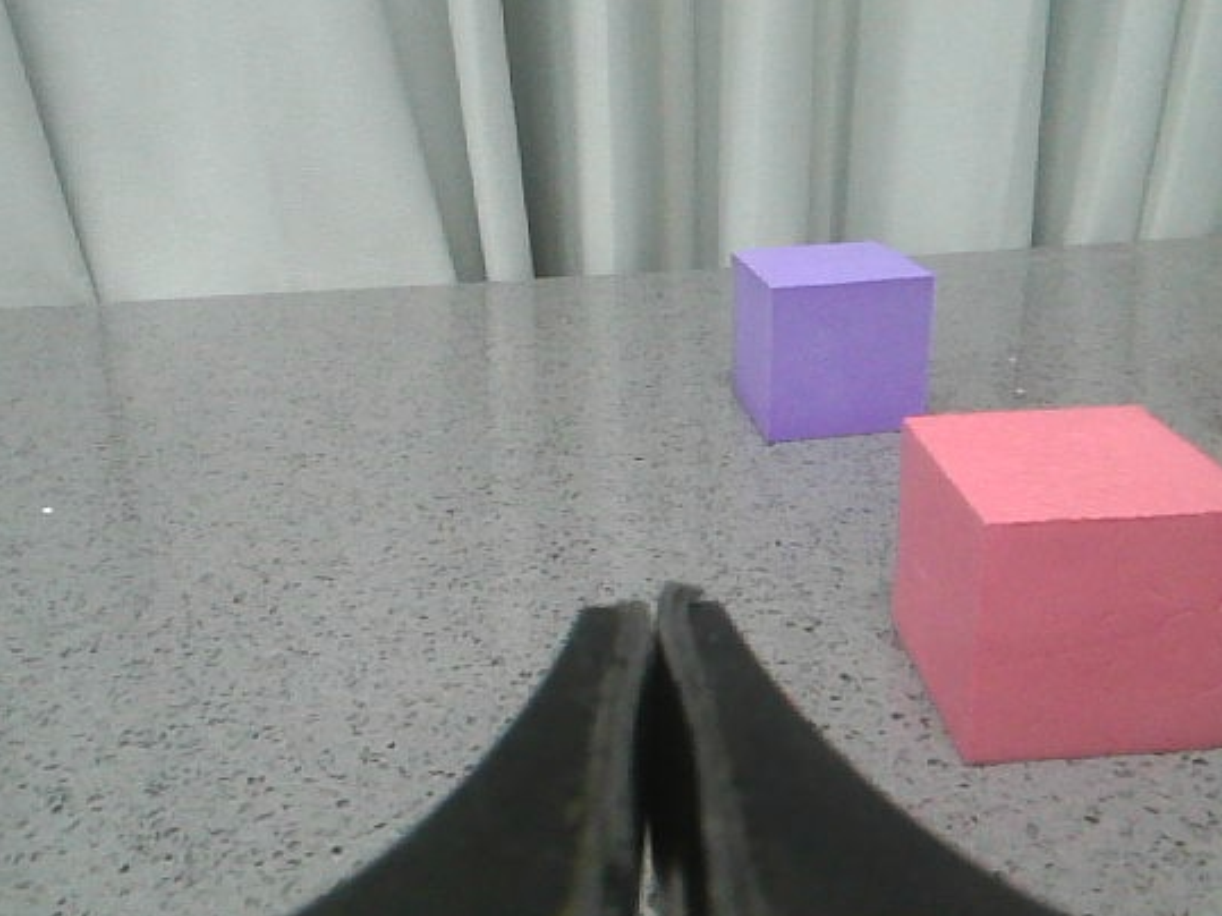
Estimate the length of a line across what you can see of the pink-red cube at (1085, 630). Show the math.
True size ≈ 8.1 cm
Edge pixels: (1074, 408), (1092, 754)
Size in the image = √((1092 − 1074)² + (754 − 408)²) = 346 px
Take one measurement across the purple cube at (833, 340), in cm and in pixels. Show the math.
True size ≈ 7.6 cm
Edge pixels: (833, 246), (833, 434)
Size in the image = 434 − 246 = 188 px
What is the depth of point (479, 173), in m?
0.64
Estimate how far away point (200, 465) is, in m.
0.41
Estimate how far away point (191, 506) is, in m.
0.38
